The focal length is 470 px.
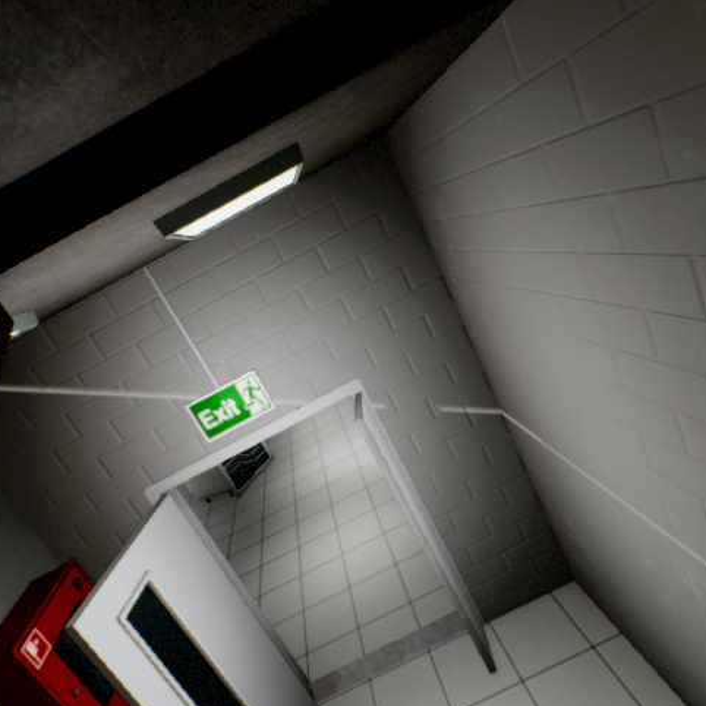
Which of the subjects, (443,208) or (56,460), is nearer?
(443,208)

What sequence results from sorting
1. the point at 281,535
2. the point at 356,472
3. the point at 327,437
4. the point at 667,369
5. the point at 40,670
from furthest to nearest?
1. the point at 327,437
2. the point at 356,472
3. the point at 281,535
4. the point at 40,670
5. the point at 667,369

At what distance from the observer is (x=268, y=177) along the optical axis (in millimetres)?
1483

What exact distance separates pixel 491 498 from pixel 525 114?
8.42ft

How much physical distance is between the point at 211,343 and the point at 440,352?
4.62 feet

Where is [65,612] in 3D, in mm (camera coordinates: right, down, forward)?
(-1546, 1395, 2345)

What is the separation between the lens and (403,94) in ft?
5.53

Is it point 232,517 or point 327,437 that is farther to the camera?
point 327,437

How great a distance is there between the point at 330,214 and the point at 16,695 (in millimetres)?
2876

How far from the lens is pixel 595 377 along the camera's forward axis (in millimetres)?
1769

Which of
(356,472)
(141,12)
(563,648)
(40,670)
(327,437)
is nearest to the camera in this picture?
(141,12)

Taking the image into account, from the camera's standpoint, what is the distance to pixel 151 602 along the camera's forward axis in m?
2.42

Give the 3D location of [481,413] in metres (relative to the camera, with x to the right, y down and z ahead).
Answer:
(0.83, 0.40, 3.13)

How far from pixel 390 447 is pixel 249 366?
104 cm

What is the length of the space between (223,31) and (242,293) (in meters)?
1.86

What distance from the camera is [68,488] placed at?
2.79 m

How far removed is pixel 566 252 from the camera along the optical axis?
1.56 meters

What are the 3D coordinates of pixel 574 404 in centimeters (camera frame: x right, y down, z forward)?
(93, 22, 205)

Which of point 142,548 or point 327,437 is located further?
point 327,437

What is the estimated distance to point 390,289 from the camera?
2.85 m

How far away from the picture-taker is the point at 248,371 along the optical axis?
2.82 m

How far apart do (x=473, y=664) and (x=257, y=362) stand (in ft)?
8.51

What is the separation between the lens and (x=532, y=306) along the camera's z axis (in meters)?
1.97
